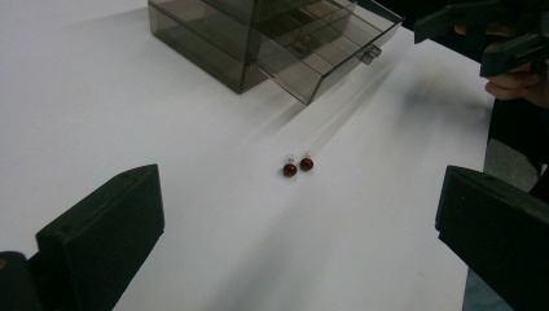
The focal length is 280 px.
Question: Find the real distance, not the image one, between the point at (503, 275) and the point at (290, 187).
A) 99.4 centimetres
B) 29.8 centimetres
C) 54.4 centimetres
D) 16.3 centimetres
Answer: D

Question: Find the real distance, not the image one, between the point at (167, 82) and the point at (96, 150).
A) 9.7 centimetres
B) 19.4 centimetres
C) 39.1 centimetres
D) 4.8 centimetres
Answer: A

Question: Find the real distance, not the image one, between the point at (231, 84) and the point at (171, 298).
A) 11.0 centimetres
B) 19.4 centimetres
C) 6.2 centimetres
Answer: B

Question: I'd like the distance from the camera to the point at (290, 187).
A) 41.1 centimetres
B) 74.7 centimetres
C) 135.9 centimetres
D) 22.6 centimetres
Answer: D

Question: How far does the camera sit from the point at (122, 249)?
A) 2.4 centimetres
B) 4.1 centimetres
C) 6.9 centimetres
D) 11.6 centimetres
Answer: C

